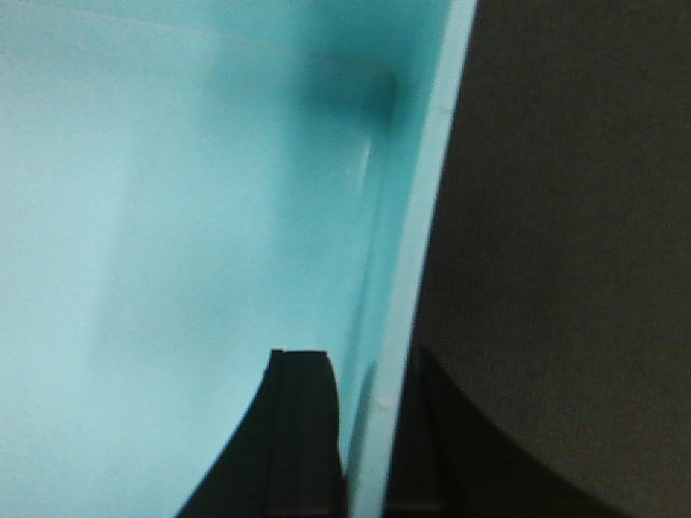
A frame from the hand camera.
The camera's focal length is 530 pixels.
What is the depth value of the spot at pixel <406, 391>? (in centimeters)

approximately 9.7 cm

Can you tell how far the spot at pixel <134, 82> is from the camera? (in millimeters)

approximately 189 mm

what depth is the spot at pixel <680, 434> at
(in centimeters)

approximately 23.3 cm

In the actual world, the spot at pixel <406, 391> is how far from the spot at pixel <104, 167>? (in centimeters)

approximately 14.2 cm

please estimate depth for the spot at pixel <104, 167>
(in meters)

approximately 0.188 m

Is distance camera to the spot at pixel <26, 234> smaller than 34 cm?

yes

